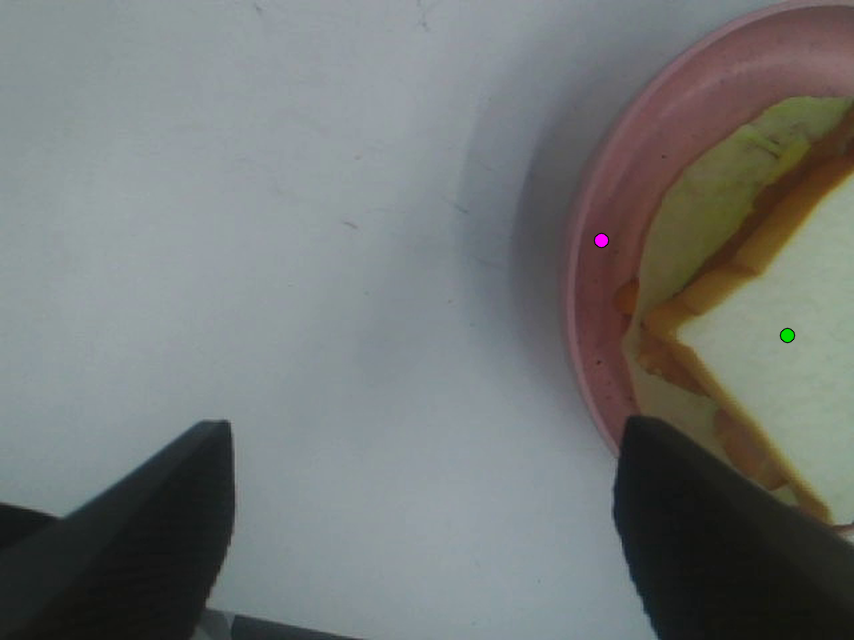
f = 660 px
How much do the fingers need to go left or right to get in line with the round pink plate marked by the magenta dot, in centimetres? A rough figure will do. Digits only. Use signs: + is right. 7
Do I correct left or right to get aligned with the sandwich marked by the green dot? right
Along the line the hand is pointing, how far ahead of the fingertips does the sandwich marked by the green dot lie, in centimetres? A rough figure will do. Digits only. 12
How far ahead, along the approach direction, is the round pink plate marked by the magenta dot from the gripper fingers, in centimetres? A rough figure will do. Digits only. 16
